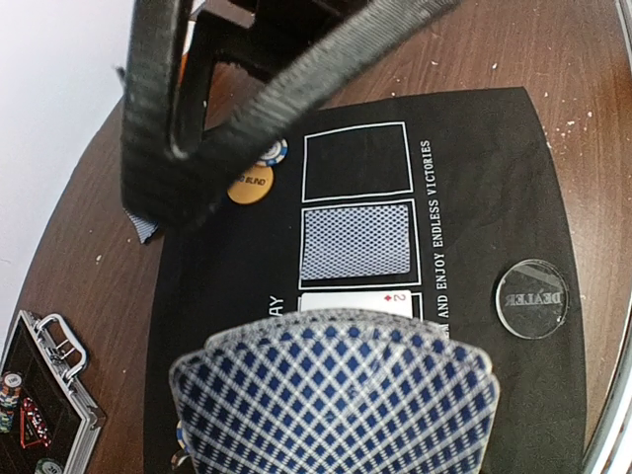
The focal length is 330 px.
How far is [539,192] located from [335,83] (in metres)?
0.259

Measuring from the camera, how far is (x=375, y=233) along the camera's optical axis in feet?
0.863

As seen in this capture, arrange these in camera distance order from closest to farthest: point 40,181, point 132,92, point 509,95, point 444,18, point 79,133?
point 132,92 → point 509,95 → point 444,18 → point 40,181 → point 79,133

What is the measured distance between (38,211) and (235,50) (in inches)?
19.06

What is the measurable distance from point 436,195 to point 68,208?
483 millimetres

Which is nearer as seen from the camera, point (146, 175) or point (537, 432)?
point (146, 175)

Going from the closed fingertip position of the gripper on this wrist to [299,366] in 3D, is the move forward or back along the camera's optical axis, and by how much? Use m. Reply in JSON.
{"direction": "back", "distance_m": 0.039}

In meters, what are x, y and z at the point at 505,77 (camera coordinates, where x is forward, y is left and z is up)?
(0.288, -0.192, 0.180)

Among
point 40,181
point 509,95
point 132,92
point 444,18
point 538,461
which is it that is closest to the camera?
point 132,92

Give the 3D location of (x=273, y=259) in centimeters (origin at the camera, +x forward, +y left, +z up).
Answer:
(27.7, 4.4, -1.1)

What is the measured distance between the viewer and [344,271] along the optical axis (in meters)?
0.258

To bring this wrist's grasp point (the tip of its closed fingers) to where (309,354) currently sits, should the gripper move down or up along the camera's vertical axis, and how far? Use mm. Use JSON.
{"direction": "up", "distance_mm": 34}

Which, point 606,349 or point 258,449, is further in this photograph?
point 606,349

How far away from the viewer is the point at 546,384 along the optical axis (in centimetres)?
19.6

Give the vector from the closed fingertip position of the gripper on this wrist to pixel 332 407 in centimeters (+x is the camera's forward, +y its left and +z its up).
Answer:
(-4.0, 0.0, 2.4)

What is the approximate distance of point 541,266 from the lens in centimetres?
22.2

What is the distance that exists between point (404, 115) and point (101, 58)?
18.43 inches

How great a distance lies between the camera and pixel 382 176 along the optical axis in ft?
0.910

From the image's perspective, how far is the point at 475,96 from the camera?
0.279 meters

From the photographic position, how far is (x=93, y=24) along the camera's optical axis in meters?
0.339

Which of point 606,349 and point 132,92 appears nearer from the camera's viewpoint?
point 132,92

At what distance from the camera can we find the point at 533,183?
24.3 centimetres

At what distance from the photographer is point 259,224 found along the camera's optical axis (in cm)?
29.1

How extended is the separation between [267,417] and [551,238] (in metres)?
0.262

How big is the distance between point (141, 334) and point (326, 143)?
0.262 m

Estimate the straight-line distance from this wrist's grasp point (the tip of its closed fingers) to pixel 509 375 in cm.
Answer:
18.1

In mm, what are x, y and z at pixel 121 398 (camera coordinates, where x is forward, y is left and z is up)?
(274, 210, -157)
